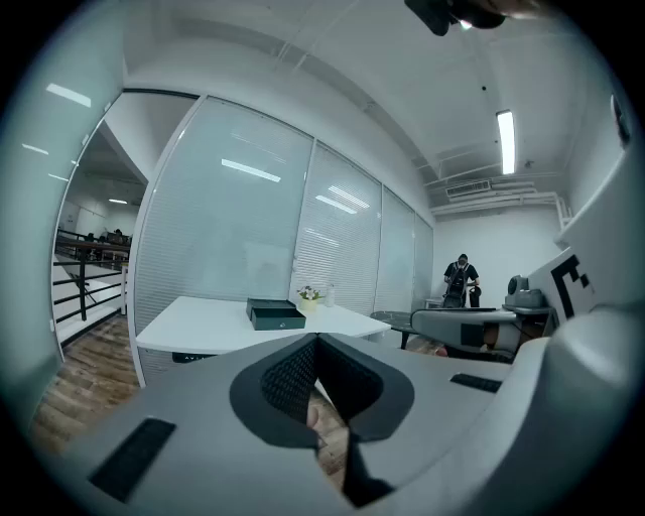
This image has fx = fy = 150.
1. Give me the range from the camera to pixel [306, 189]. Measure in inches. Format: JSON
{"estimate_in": 51.1}
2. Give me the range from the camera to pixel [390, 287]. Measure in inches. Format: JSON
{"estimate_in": 81.5}
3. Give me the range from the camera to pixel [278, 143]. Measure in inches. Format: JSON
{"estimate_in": 45.3}
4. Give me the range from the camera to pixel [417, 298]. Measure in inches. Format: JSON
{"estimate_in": 106.2}
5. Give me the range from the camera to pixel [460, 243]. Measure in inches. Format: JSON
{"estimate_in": 117.9}
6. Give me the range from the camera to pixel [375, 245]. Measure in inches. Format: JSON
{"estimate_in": 73.4}
